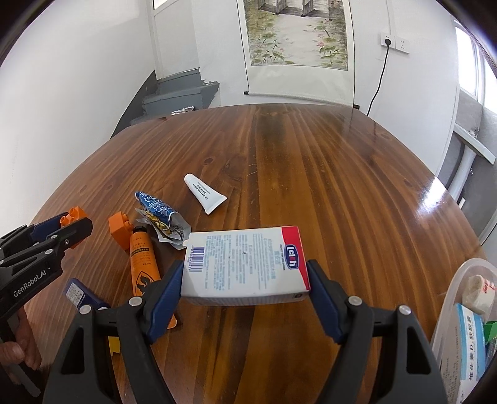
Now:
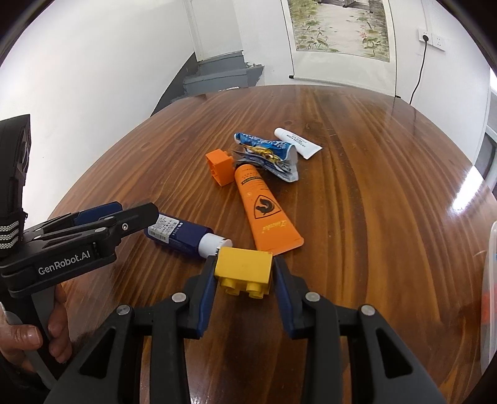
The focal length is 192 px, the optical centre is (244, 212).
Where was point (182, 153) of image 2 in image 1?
[105, 203]
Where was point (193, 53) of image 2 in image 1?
[153, 72]
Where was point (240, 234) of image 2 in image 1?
hidden
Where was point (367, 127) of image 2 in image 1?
[301, 155]
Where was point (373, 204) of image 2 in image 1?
hidden
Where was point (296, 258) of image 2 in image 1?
[172, 336]
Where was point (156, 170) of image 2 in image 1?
hidden
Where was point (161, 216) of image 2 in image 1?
[74, 284]
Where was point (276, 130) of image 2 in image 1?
[186, 176]
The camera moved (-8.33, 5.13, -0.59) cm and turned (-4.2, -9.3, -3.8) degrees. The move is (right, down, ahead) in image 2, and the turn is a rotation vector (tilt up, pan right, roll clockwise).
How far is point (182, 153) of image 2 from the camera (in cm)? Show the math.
Same point in image 1: (105, 203)
Lens distortion: too large to triangulate
Depth by eye ≈ 30.3 cm
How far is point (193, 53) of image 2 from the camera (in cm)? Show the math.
Same point in image 1: (153, 72)
Lens distortion: too large to triangulate
Depth by eye ≈ 153.9 cm
